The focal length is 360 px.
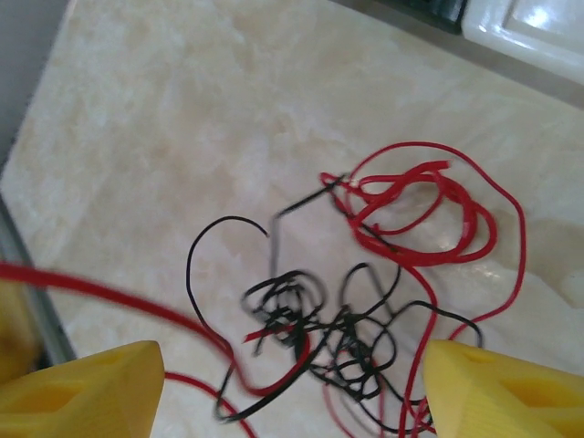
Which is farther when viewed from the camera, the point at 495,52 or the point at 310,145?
the point at 310,145

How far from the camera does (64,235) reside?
35.3cm

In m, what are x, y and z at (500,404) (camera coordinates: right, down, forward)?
(0.036, 0.032, 0.062)

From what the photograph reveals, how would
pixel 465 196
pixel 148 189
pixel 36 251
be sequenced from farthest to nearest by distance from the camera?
pixel 36 251 > pixel 148 189 > pixel 465 196

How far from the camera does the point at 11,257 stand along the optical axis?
1.312 feet

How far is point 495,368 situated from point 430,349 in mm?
18

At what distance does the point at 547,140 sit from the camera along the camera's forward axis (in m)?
0.143

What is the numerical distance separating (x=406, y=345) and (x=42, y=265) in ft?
1.228

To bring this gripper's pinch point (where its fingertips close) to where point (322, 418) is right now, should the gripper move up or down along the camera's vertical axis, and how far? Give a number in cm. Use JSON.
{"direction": "down", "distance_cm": 6.4}

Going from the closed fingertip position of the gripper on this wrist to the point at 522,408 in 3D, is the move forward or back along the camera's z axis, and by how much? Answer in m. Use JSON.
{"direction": "back", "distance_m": 0.033}

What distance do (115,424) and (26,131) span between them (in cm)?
49.3

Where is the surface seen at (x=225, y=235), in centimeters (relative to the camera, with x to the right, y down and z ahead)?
(-4.3, 0.8, 23.3)

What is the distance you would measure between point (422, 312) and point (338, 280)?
0.146 ft

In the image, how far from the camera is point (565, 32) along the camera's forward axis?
11.3 centimetres

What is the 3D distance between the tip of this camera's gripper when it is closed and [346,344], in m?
0.086

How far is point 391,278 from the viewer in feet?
0.562

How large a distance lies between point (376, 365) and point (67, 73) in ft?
1.427

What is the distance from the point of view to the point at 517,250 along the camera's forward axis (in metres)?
0.144

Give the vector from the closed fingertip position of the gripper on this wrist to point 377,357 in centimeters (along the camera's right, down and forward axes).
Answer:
(4.0, 2.9, 7.7)

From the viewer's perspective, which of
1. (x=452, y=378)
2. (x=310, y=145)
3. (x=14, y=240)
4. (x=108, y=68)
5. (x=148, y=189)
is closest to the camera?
(x=452, y=378)

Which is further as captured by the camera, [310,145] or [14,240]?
[14,240]

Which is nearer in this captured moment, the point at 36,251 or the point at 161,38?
the point at 161,38

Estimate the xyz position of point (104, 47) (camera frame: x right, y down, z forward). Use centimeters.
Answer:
(-18.8, -17.5, 35.6)

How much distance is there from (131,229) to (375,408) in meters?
0.225

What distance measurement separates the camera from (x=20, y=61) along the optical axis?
0.495m

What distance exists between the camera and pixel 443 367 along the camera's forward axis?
8.3 centimetres

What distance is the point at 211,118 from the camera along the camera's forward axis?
0.836 feet
